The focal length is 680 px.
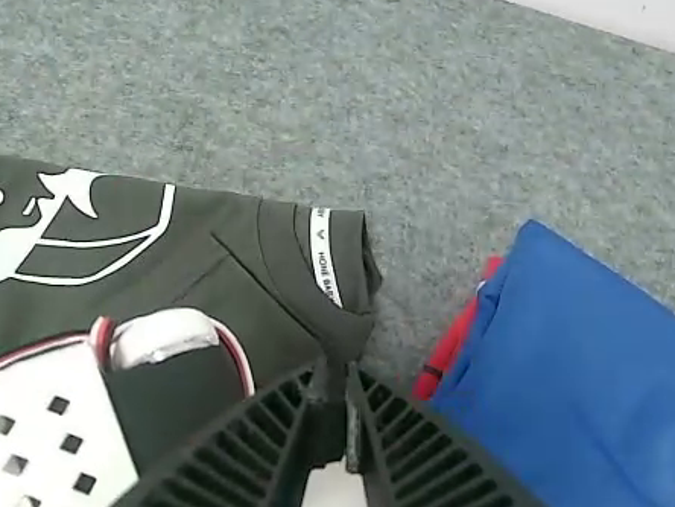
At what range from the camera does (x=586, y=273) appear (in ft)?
1.19

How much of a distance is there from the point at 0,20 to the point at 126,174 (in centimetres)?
12.1

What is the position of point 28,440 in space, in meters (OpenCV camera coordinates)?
(-0.061, 0.037, 0.141)

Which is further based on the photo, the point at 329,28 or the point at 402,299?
the point at 329,28

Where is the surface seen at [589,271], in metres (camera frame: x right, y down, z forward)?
(0.137, 0.010, 0.364)

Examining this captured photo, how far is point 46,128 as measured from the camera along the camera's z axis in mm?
383

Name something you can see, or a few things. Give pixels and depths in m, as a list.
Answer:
- folded blue shirt [589, 389]: 0.337 m

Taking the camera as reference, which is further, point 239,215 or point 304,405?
point 239,215

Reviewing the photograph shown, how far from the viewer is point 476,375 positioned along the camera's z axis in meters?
0.33

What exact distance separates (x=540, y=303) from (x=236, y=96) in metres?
0.22

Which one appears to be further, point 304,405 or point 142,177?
point 142,177

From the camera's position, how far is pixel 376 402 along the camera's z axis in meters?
0.12

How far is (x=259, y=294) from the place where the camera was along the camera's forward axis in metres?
0.37

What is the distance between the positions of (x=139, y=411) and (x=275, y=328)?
21.7cm

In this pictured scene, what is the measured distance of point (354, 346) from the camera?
1.198 feet

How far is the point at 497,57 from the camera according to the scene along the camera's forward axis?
0.50 meters

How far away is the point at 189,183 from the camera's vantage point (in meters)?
0.39

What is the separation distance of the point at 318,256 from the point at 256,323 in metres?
0.05
